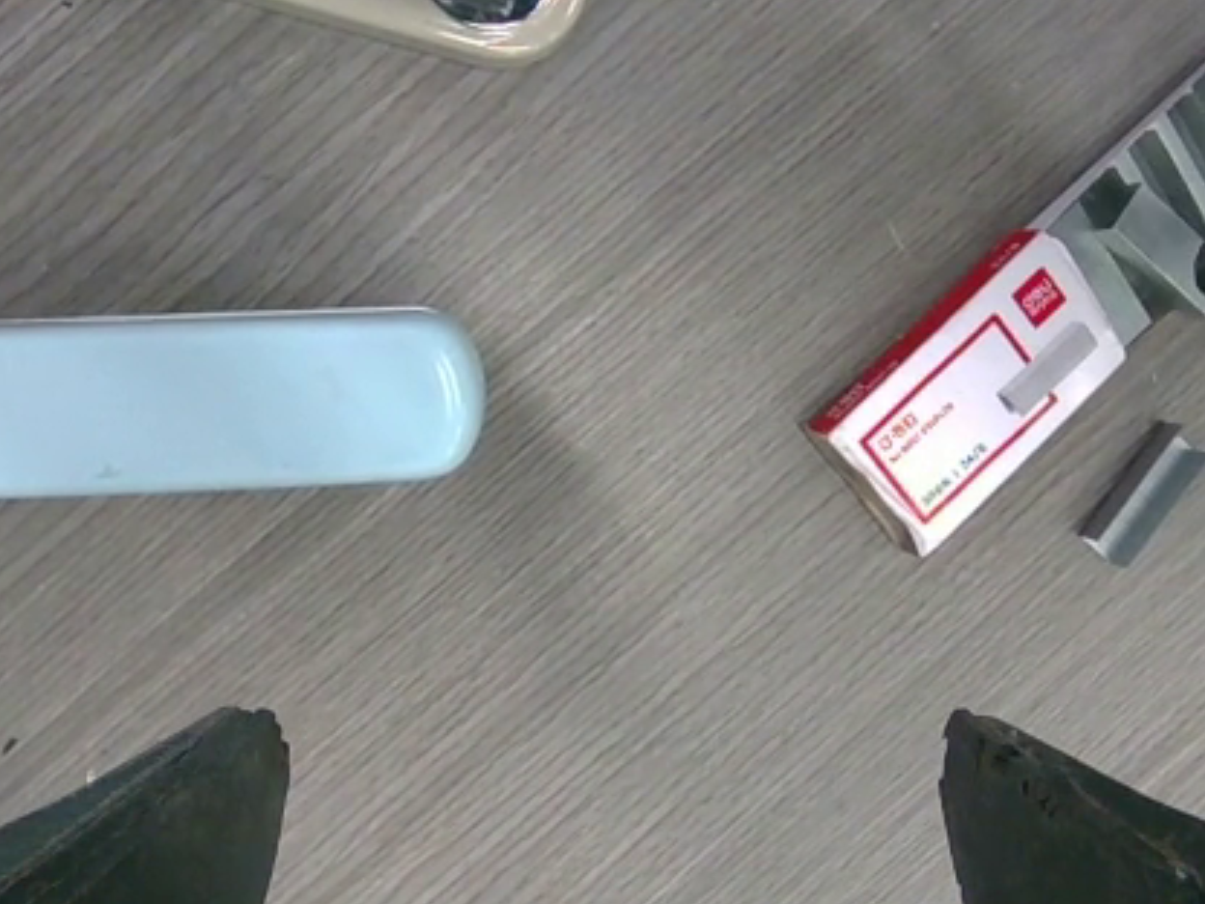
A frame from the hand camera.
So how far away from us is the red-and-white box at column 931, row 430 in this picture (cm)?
25.6

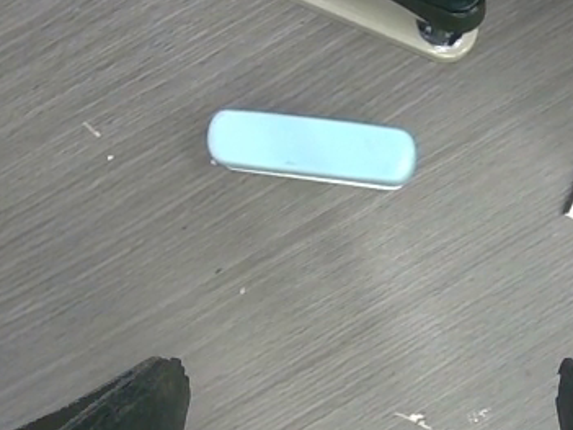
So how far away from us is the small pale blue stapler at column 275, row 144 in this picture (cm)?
31.7

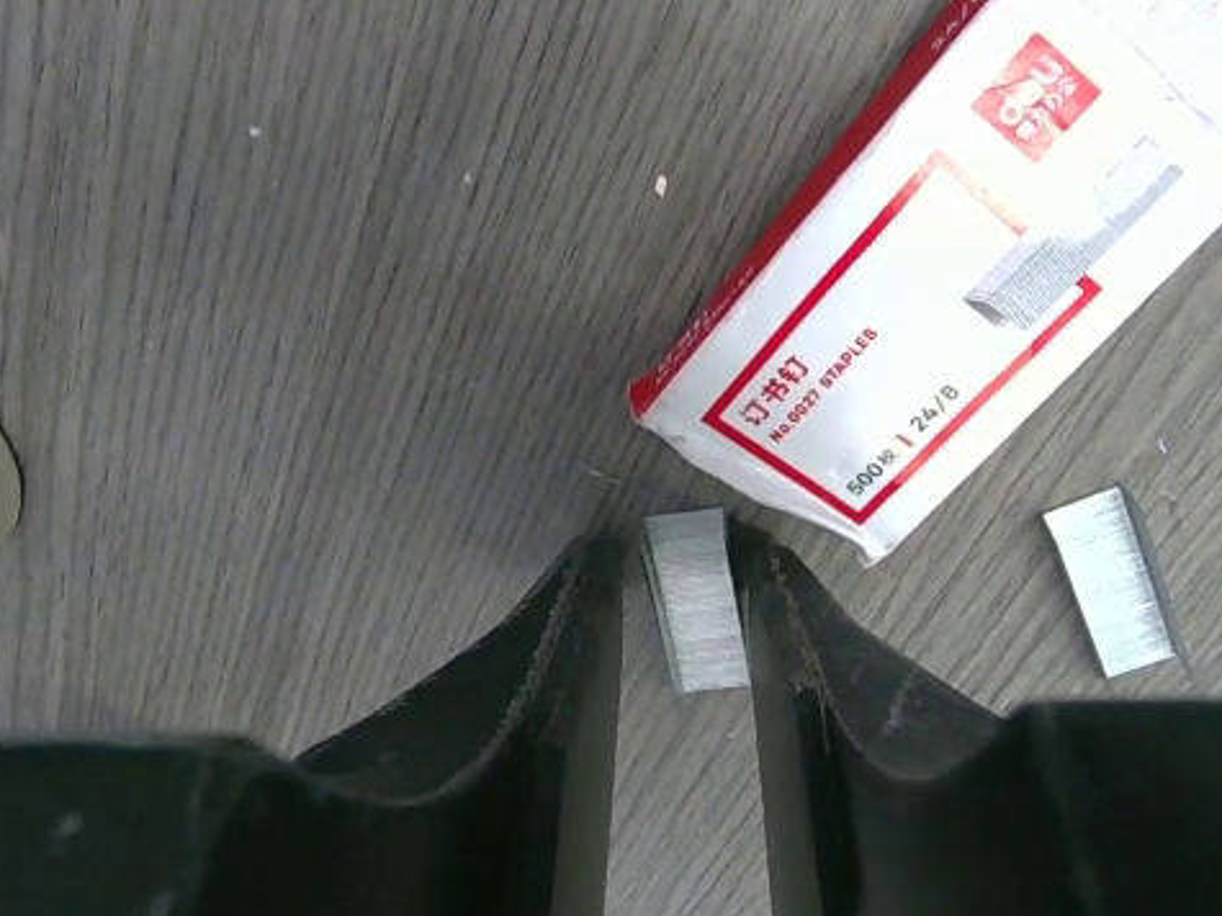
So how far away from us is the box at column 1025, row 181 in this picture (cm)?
11.2

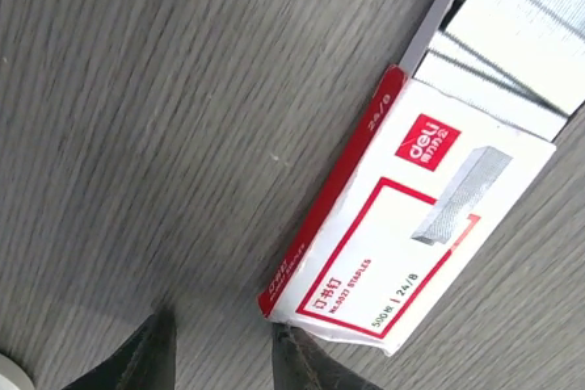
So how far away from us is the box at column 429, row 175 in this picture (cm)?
11.1

